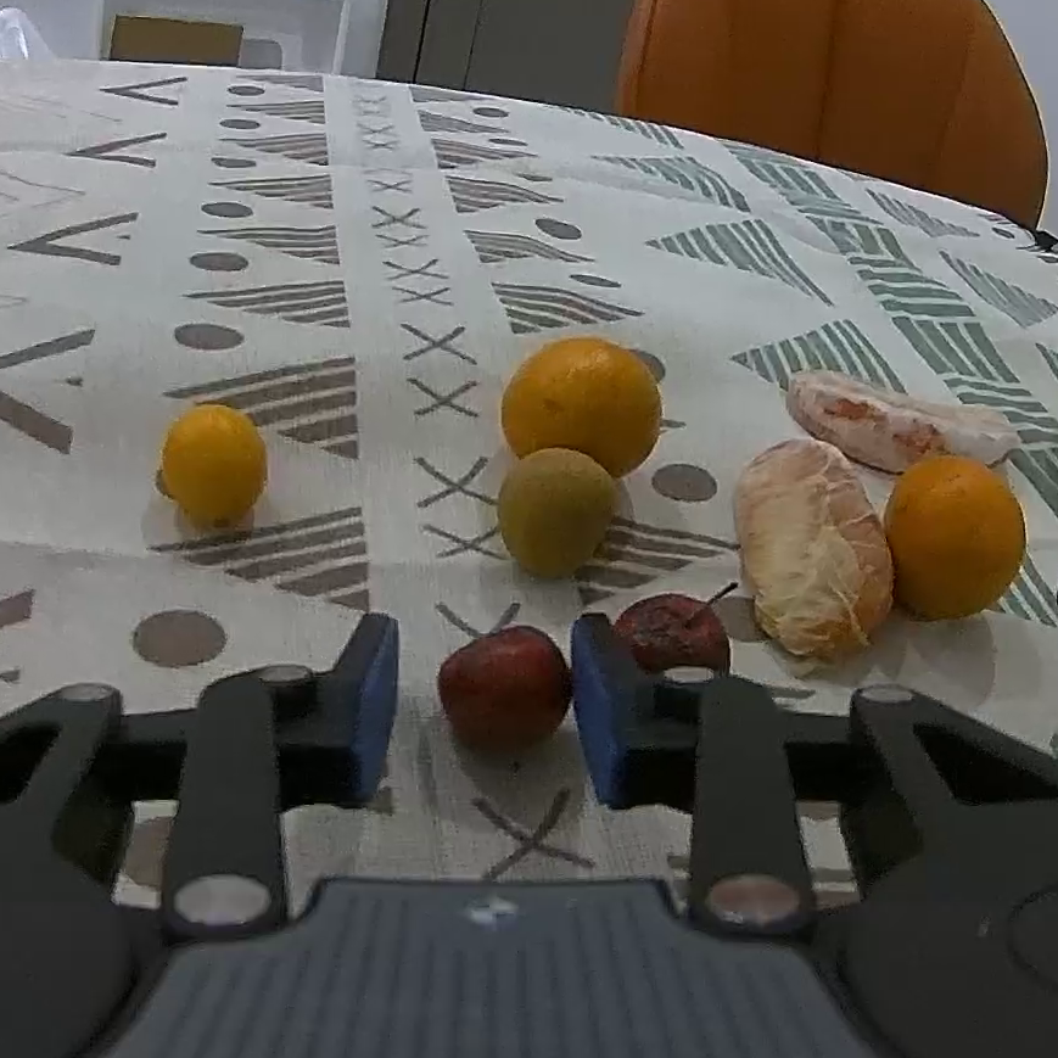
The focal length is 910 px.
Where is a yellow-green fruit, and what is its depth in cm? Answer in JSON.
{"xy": [557, 499], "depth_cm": 19.6}
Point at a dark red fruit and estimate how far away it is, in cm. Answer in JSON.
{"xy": [502, 686], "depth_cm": 15.0}
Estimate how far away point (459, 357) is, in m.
0.253
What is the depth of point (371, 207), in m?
0.334
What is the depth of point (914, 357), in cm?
33.2
